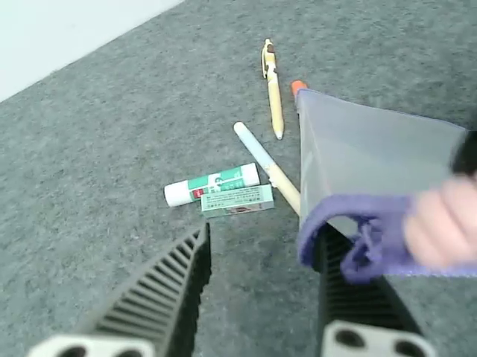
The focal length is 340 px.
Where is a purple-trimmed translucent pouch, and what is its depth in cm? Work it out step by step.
Location: (381, 262)
Edge pixels: (387, 196), (387, 274)
Span in pixels = 274 - 196 = 78 px
True span: about 2.2 cm
Distance = focal length * true span / span in pixels = 340 * 2.2 / 78 = 9.6 cm
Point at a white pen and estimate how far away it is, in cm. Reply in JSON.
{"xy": [279, 180], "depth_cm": 28.6}
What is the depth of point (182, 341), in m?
0.085
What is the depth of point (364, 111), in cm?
31.4
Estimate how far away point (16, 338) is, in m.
0.265
